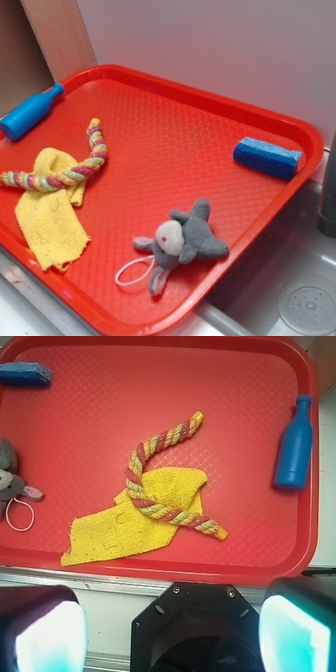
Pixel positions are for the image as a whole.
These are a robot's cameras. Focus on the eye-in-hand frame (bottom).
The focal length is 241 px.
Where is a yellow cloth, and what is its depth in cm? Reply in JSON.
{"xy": [125, 529], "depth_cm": 26.9}
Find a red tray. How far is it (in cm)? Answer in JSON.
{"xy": [235, 467], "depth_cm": 28.0}
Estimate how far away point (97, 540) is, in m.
0.279
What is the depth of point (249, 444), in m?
0.281
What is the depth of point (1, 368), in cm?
27.6
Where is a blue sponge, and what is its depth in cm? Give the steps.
Location: (21, 373)
Edges: (20, 362), (20, 386)
Span in pixels = 386 - 362 = 24 px
Actual span: about 3.0 cm
Depth = focal length * actual span / span in pixels = 241 * 3.0 / 24 = 30.1 cm
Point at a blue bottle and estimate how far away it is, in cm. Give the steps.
Location: (293, 446)
Edges: (281, 439), (312, 445)
Span in pixels = sqrt((312 - 281)^2 + (445 - 439)^2) = 32 px
Actual span: about 3.3 cm
Depth = focal length * actual span / span in pixels = 241 * 3.3 / 32 = 24.9 cm
